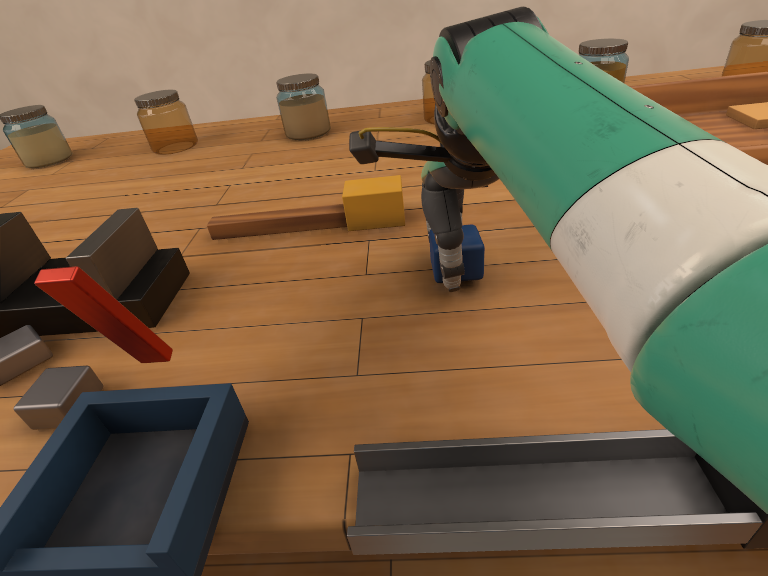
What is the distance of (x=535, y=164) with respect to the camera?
0.669 ft

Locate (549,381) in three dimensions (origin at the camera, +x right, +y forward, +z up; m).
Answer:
(0.157, 0.428, -0.089)

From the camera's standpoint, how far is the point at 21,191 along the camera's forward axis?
3.373ft

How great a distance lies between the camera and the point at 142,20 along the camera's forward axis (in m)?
3.025

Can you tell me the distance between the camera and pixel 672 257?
0.135 metres

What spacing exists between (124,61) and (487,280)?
3626 millimetres

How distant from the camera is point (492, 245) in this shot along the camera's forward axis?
0.630 metres

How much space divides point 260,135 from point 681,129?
114.7 centimetres

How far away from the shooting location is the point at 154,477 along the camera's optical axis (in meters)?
0.378

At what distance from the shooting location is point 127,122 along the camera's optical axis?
343.0cm

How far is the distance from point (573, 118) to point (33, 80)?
4277mm

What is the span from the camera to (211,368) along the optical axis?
1.618 ft

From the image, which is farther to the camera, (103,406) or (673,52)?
(673,52)

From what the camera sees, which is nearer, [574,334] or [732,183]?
[732,183]

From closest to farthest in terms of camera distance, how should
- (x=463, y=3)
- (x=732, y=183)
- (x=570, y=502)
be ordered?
(x=732, y=183) → (x=570, y=502) → (x=463, y=3)

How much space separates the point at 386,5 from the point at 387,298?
302.6cm

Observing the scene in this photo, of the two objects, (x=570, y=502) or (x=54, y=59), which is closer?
(x=570, y=502)

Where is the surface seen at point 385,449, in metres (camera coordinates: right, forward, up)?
(0.001, 0.348, -0.124)

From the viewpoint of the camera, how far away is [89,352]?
21.20 inches

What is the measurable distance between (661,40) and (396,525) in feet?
12.394

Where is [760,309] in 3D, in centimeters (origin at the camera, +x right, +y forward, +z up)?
(8.9, 10.7, -0.5)

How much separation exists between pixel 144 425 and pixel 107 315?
0.131m

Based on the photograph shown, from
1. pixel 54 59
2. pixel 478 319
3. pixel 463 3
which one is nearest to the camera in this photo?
pixel 478 319
